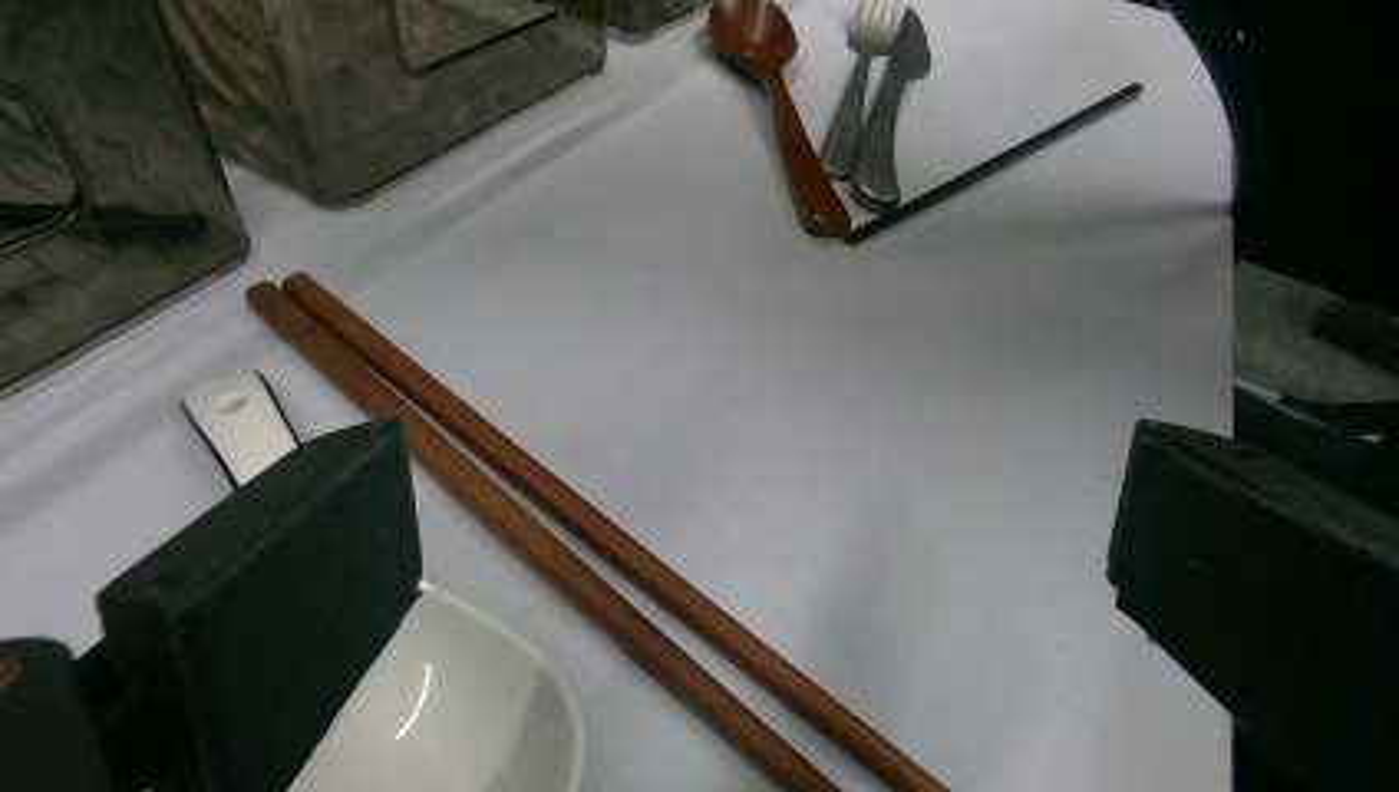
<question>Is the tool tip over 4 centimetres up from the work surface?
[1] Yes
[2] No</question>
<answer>[1]</answer>
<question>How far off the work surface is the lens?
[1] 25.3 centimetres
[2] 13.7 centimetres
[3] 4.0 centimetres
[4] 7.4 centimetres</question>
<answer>[2]</answer>
